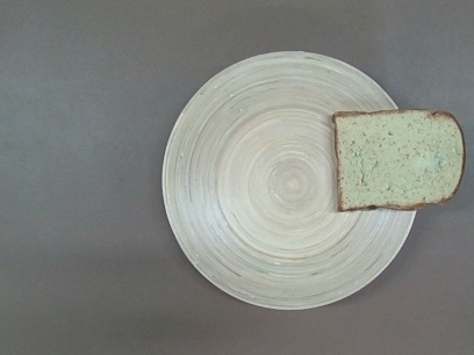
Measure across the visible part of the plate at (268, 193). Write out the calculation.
Actual size ≈ 30.4 cm
Opposite edges: (260, 55), (308, 308)
Size in pixels = √((308 - 260)² + (308 - 55)²) = 258 px
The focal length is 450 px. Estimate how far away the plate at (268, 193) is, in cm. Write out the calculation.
Distance = focal length × actual size / size in pixels = 450 × 30.4 / 258 = 53.0 cm
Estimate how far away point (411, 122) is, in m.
0.488
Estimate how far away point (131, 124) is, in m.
0.560
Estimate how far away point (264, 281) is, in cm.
56.0
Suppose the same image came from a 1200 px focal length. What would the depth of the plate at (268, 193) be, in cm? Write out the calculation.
Distance = focal length × actual size / size in pixels = 1200 × 30.4 / 258 = 141.4 cm
